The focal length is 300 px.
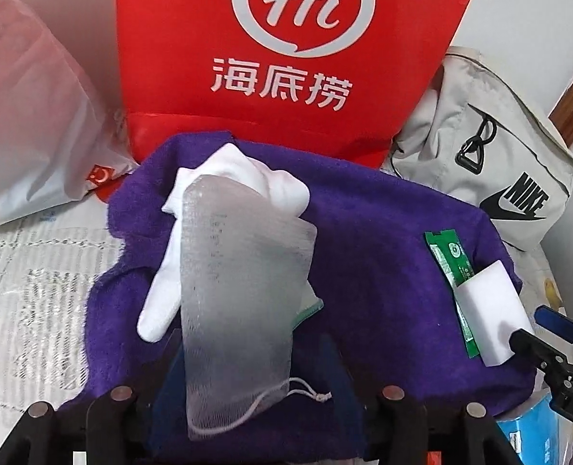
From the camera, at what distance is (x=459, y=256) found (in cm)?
26.7

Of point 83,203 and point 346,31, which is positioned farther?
point 83,203

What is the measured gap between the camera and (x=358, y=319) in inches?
7.81

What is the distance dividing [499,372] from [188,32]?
14.52 inches

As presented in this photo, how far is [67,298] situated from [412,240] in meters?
0.286

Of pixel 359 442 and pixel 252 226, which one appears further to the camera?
pixel 252 226

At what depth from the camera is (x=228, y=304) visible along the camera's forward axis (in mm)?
118

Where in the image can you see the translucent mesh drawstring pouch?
(237, 307)

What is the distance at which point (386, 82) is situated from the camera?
0.619ft

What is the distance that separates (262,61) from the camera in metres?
0.170

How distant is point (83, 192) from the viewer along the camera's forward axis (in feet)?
0.621

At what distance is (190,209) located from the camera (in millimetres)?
103

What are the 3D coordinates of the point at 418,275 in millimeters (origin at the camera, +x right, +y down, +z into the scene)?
(117, 35, 240)

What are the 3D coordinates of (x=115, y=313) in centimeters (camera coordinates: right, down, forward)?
(-8.3, 3.8, 12.2)

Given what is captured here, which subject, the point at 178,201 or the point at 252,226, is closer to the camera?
the point at 252,226

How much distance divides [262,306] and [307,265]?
1.61 inches

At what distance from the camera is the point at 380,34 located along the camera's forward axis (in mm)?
156

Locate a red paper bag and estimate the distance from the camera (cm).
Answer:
(299, 24), 14.8 cm

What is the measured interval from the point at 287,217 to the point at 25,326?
18.2cm
